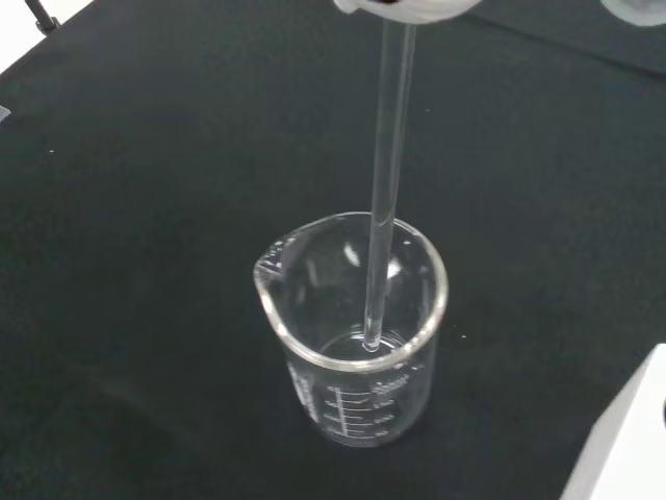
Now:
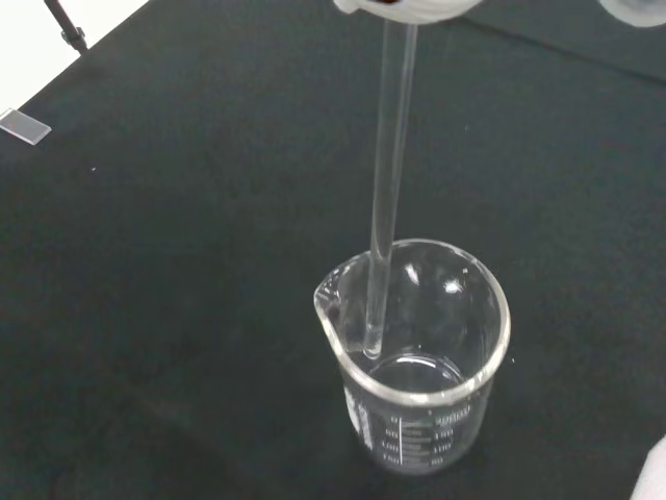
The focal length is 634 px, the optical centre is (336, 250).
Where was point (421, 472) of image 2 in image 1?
[368, 444]
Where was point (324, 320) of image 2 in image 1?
[263, 292]
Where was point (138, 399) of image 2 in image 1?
[89, 378]
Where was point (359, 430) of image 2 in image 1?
[304, 404]
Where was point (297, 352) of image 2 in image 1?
[250, 331]
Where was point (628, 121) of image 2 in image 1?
[586, 102]
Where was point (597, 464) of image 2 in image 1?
[544, 437]
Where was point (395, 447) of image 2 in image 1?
[338, 418]
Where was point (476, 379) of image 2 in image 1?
[411, 344]
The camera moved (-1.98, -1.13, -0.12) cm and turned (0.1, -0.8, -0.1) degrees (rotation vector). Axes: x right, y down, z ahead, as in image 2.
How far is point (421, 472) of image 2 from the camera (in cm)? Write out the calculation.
Same point in image 1: (368, 444)
Lens distortion: small
Without the rotation = (368, 444) rotated by (-0.1, 0.8, 0.1) degrees = (377, 445)
Disparity in x = 377 - 421 = -44 px
Pixels from centre = 377 - 336 = 41 px
Depth = (focal length × move right - pixels from centre × move ahead) / disparity = (634 × (-1.98) - 41 × (-0.12)) / (-44) = (-1255.32 - (-4.92)) / (-44) = -1250.4 / (-44) = 28.4 cm
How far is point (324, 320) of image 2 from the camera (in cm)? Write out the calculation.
Same point in image 1: (263, 292)
Lens distortion: small
Without the rotation = (263, 292) rotated by (-0.1, 0.8, 0.1) degrees = (272, 293)
Disparity in x = 272 - 324 = -52 px
Pixels from centre = 272 - 336 = -64 px
Depth = (focal length × move right - pixels from centre × move ahead) / disparity = (634 × (-1.98) - (-64) × (-0.12)) / (-52) = (-1255.32 - 7.68) / (-52) = -1263 / (-52) = 24.3 cm
